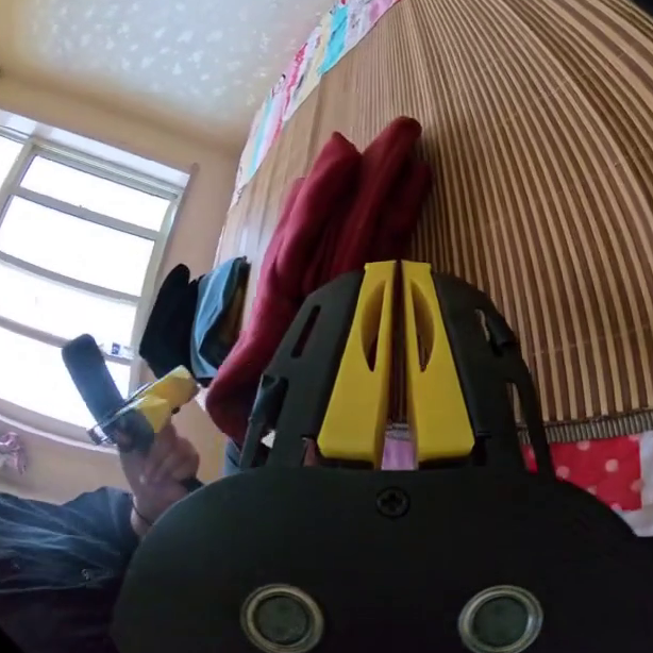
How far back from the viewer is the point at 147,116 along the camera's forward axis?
4.810 feet

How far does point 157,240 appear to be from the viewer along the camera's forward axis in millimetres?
1759

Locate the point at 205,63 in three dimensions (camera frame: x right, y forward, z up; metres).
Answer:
(-0.729, 1.138, 1.307)

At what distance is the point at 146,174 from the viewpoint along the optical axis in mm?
1669

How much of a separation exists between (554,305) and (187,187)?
2.05 m

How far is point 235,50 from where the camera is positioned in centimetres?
106.8

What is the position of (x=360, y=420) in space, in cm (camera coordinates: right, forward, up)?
(0.7, 7.0, -2.2)

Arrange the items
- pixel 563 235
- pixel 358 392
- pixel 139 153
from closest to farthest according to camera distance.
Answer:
pixel 358 392
pixel 563 235
pixel 139 153

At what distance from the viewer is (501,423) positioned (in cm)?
6.1

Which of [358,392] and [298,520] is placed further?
[358,392]

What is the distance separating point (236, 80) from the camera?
125.2cm

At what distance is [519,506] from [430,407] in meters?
0.03

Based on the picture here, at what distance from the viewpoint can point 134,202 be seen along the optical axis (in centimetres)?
170.4

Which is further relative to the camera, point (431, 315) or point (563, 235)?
point (563, 235)

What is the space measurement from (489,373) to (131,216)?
2.22m

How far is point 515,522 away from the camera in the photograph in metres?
0.04

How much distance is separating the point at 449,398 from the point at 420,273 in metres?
0.05

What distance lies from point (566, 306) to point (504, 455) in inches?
4.65

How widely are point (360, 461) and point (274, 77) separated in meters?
1.76

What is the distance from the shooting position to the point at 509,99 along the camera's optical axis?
15.7cm

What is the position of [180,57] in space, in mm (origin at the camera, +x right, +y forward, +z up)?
(-874, 1090, 1321)

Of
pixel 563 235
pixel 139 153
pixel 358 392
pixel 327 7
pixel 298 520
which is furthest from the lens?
pixel 139 153

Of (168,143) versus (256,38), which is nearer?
(256,38)
